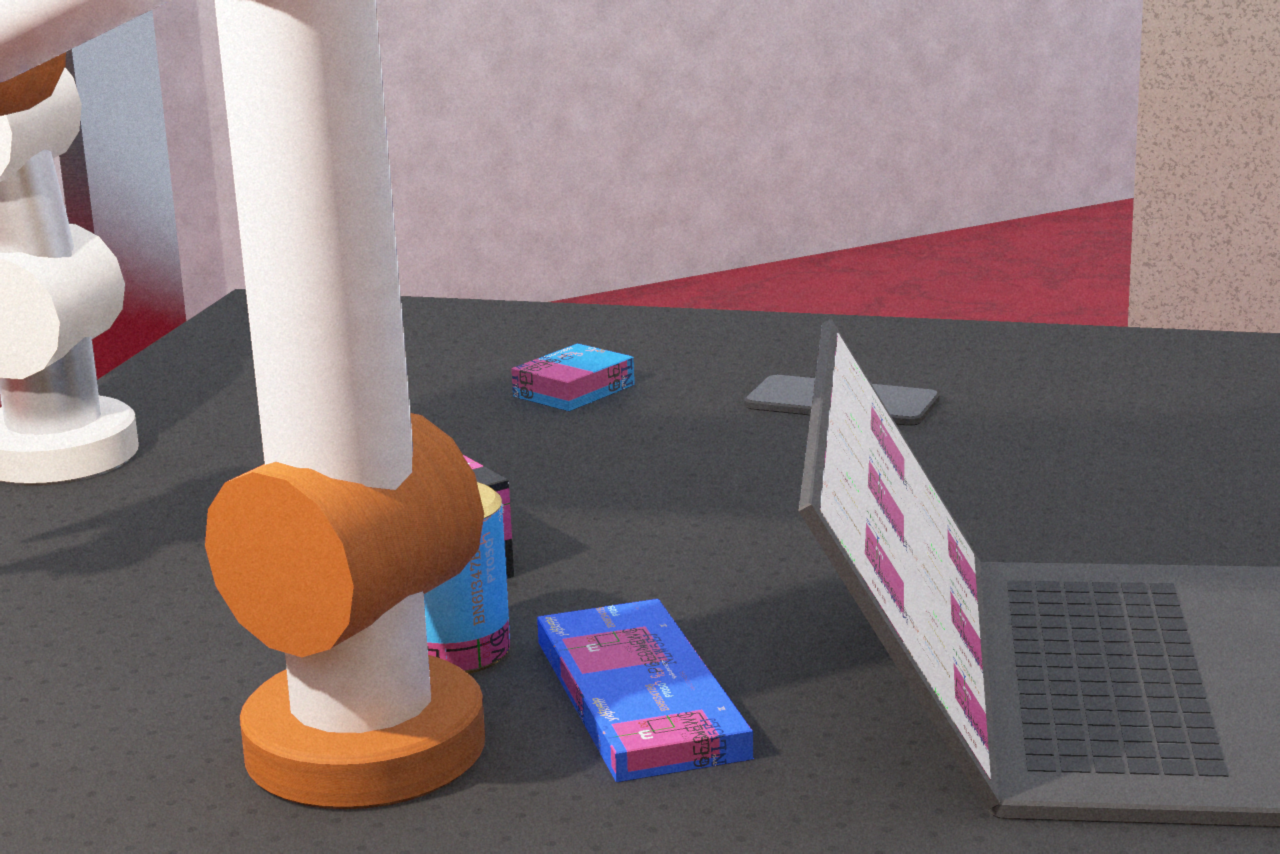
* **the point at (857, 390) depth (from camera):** 5 feet
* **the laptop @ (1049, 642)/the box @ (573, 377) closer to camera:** the laptop
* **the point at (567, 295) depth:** 15 feet
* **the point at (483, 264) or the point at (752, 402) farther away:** the point at (483, 264)
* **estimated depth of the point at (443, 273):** 14 feet
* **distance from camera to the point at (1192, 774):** 4 feet
